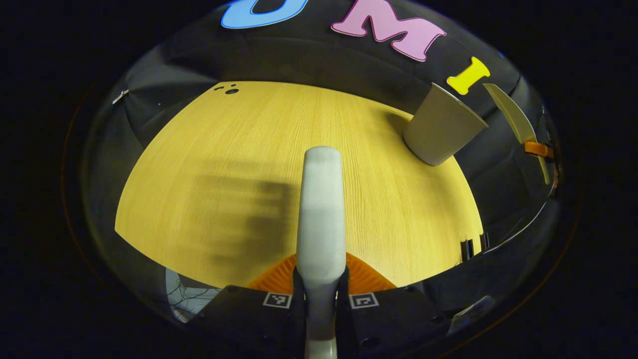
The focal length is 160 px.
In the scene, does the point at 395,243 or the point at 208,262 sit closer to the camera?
the point at 208,262

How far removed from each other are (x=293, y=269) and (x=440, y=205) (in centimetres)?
44.0

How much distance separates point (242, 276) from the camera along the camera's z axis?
184 millimetres

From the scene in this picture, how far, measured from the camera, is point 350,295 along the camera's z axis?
0.226 ft

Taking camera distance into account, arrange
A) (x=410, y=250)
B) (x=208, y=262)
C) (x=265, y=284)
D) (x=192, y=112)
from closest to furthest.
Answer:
(x=265, y=284)
(x=208, y=262)
(x=410, y=250)
(x=192, y=112)

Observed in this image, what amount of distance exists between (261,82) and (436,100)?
2.188ft

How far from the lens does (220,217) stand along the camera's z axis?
22.9cm

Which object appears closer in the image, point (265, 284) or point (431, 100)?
point (265, 284)

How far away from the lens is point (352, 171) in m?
0.346

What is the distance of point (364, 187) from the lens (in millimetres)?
328

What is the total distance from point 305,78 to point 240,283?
75.5 centimetres

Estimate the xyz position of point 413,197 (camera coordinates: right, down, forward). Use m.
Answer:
(0.234, 0.042, 0.344)

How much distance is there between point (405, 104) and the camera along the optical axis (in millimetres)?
590

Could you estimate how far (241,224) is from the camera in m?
0.232

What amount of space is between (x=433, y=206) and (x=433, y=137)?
227mm

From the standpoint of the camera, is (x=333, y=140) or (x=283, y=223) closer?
(x=283, y=223)

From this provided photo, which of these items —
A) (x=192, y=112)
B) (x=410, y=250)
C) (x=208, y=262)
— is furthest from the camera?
(x=192, y=112)

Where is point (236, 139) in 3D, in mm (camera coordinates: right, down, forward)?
(-195, -114, 328)

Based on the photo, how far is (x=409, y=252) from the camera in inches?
10.24

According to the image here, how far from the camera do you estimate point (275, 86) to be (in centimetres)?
52.2

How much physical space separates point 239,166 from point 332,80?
0.545 metres

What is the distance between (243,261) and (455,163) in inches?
32.74

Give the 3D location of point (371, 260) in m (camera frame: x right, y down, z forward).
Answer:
(0.092, 0.156, 0.241)
